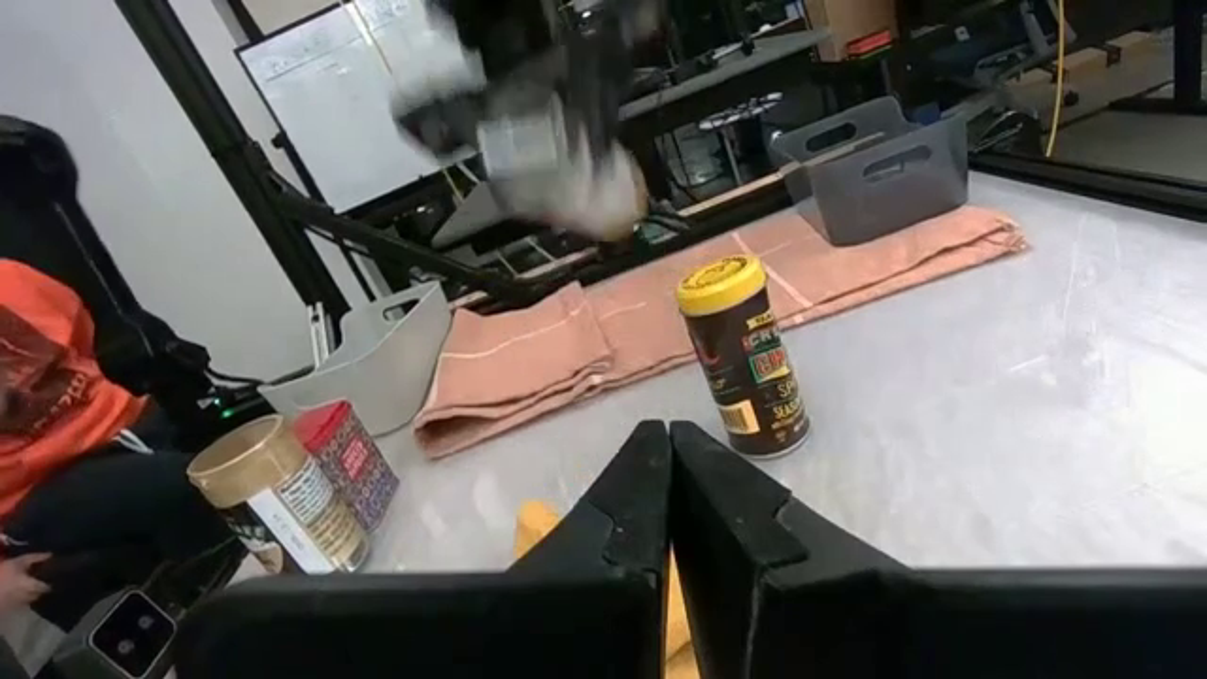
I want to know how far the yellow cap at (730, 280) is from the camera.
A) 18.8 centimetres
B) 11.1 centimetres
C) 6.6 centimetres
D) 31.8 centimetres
D) 31.8 centimetres
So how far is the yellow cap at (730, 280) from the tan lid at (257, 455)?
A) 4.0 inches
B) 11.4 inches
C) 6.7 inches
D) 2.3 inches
B) 11.4 inches
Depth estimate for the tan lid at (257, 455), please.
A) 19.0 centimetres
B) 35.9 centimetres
B) 35.9 centimetres
